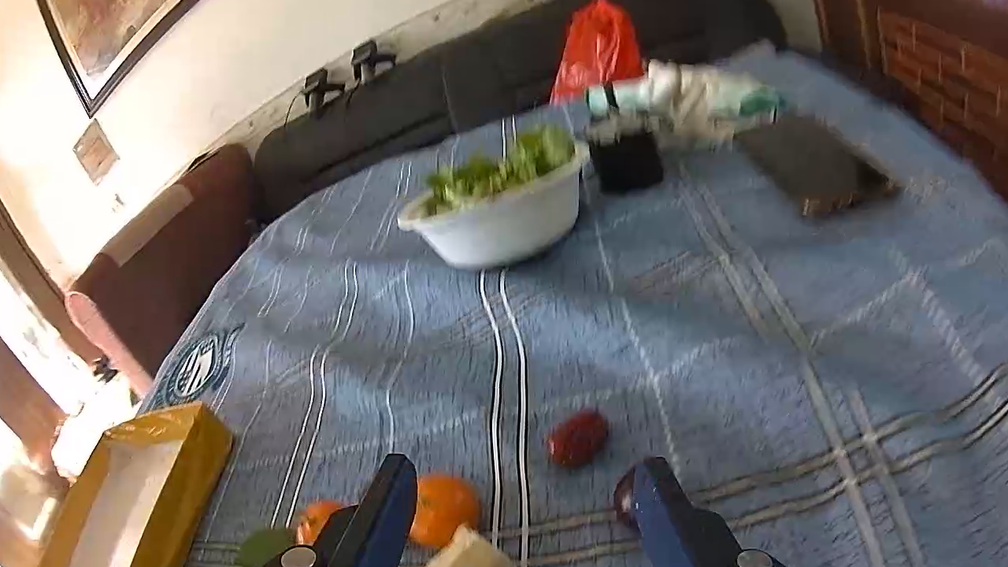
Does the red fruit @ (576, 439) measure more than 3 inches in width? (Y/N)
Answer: N.
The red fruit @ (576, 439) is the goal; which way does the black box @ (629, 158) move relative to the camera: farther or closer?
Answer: Closer.
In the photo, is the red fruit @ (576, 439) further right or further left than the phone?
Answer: Left.
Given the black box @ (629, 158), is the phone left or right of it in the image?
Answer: Right.
